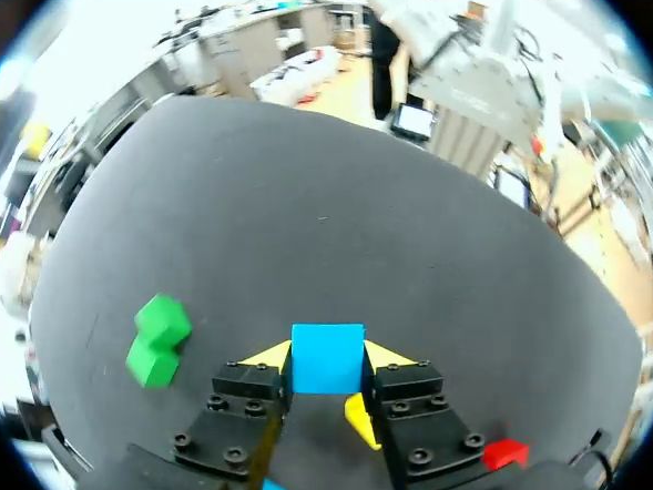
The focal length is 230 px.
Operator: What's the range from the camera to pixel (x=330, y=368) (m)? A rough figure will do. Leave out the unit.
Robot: 0.09
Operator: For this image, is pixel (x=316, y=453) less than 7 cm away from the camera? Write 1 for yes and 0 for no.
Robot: 0
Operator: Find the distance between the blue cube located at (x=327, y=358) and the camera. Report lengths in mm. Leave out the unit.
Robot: 92
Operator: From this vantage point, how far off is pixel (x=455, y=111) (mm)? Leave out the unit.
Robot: 356
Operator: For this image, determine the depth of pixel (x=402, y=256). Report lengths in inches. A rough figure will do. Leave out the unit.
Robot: 7
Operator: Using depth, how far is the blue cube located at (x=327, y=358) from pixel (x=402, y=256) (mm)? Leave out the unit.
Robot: 106
